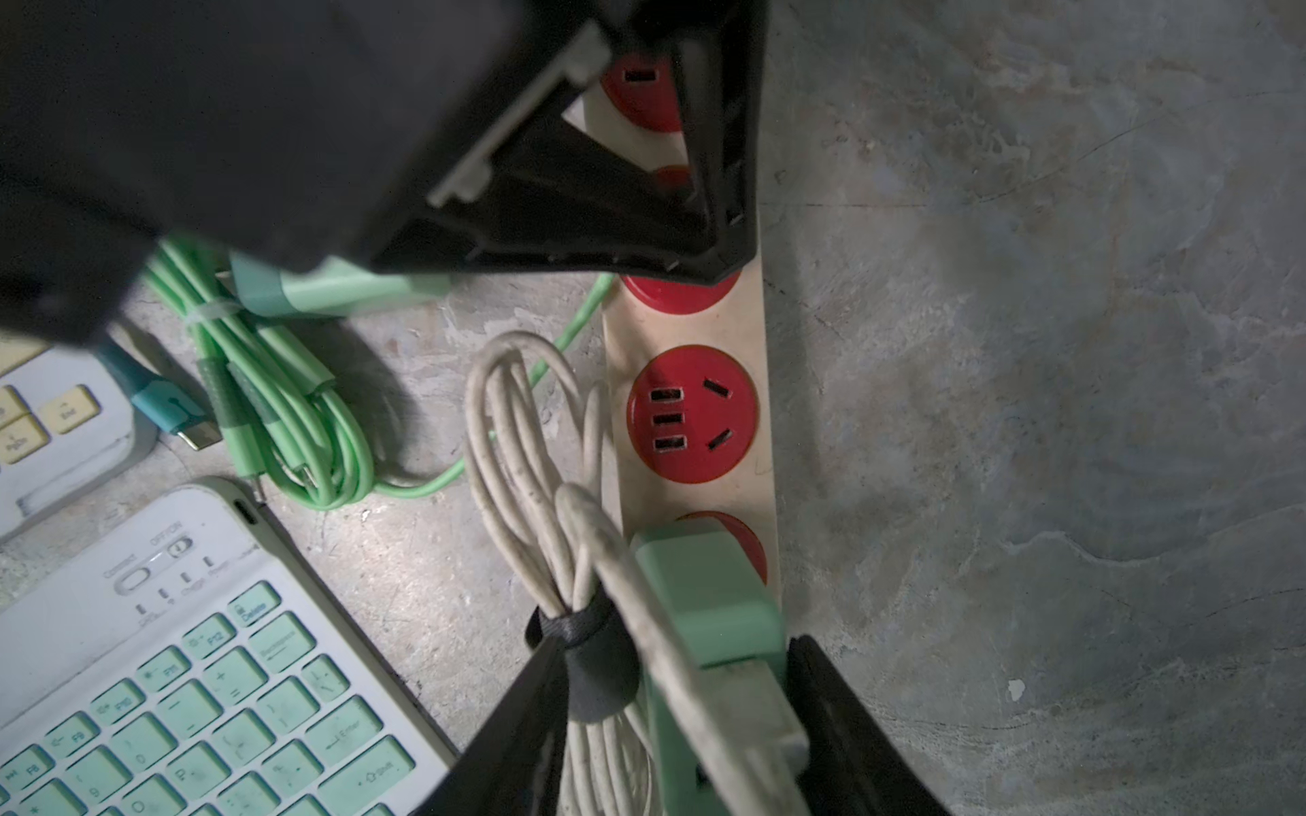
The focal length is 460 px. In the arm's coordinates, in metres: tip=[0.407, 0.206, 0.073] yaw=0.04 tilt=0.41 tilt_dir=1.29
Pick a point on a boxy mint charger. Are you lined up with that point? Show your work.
Boxy mint charger: at (706, 600)
Where the gripper would land: (640, 541)
Gap right in the picture: about 0.006 m
Gap up in the picture: about 0.018 m (as if seen from straight overhead; perspective puts the point's pixel below the landing spot)
Picture right, in the arm's axes = (cos(yaw), sin(yaw)) = (cos(0.04), sin(0.04)) = (0.999, 0.040)
Picture up, in the arm's axes = (-sin(yaw), cos(yaw)) = (-0.040, 0.999)
Move = gap right * picture right + gap up * picture up = 0.006 * (0.999, 0.040) + 0.018 * (-0.040, 0.999) = (0.005, 0.018) m
Target = tip + move = (0.407, 0.206) + (0.005, 0.018) = (0.412, 0.224) m
Distance to move = sqrt(0.005^2 + 0.018^2) = 0.019 m
Lined up (within 0.02 m)? 0.019 < 0.02, so yes
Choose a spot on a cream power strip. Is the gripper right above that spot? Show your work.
Cream power strip: at (689, 328)
Where the gripper would land: (640, 541)
Gap right in the picture: about 0.011 m
Gap up in the picture: about 0.068 m
Picture right, in the arm's axes = (cos(yaw), sin(yaw)) = (cos(0.04), sin(0.04)) = (0.999, 0.040)
Picture up, in the arm's axes = (-sin(yaw), cos(yaw)) = (-0.040, 0.999)
Move = gap right * picture right + gap up * picture up = 0.011 * (0.999, 0.040) + 0.068 * (-0.040, 0.999) = (0.008, 0.068) m
Target = tip + move = (0.407, 0.206) + (0.008, 0.068) = (0.415, 0.274) m
Distance to move = sqrt(0.008^2 + 0.068^2) = 0.068 m
Lined up (within 0.02 m)? 0.068 >= 0.02, so no
